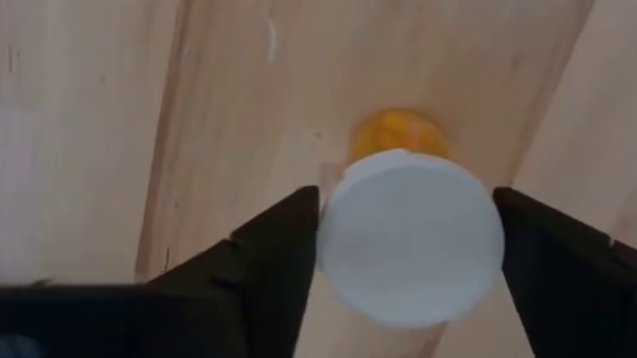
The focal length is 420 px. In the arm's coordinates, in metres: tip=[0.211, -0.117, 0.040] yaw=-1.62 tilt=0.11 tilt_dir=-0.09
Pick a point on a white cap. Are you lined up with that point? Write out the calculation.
White cap: pixel (410, 234)
Spot straight below the gripper: (410, 210)
Gap right in the image ≈ -0.002 m
Gap up in the image ≈ 0.002 m
Image right, in the arm's axes = (cos(yaw), sin(yaw)) = (cos(-1.62), sin(-1.62)) = (-0.049, -0.999)
Image up, in the arm's axes = (-sin(yaw), cos(yaw)) = (0.999, -0.049)
Move = gap right × image right + gap up × image up = -0.002 × (-0.049, -0.999) + 0.002 × (0.999, -0.049) = (0.002, 0.002) m
Goal = tip + move = (0.211, -0.117) + (0.002, 0.002) = (0.213, -0.115) m
Distance to move = √(0.002² + 0.002²) = 0.003 m
Lined up (within 0.02 m)? 0.003 < 0.02, so yes
